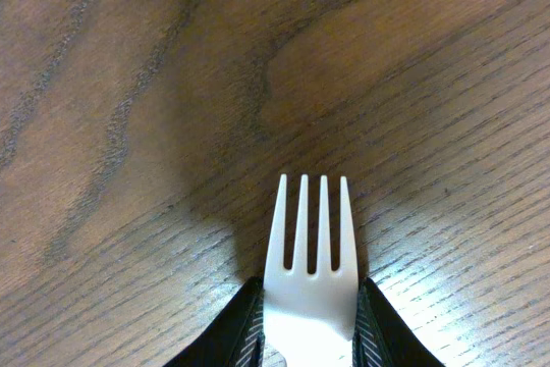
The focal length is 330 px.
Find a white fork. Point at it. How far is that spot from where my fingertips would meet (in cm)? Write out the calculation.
Where the fingertips would meet: pixel (306, 303), depth ≈ 9.5 cm
White fork: pixel (309, 301), depth ≈ 9.3 cm
Ahead = object depth - fingertip depth = 9.3 - 9.5 = -0.2 cm
Right of the fingertips ≈ 0.1 cm
Down from the fingertips ≈ -0.1 cm
Straight-line distance = √(ahead² + right² + down²) = √((-0.2)² + 0.1² + (-0.1)²) = 0.2 cm
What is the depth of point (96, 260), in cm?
9.5
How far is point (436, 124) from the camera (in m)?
0.08
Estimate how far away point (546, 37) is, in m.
0.07
